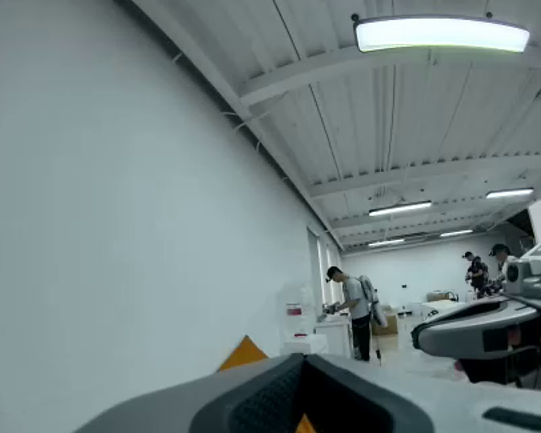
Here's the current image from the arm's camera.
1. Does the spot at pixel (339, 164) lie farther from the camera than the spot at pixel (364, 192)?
No.
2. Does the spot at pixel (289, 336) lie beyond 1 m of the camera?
Yes.
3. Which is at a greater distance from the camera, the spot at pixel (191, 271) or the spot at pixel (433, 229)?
The spot at pixel (433, 229).
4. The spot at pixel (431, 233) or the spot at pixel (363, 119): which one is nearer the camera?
The spot at pixel (363, 119).
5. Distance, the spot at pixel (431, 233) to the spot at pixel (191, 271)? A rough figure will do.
5.7 m.
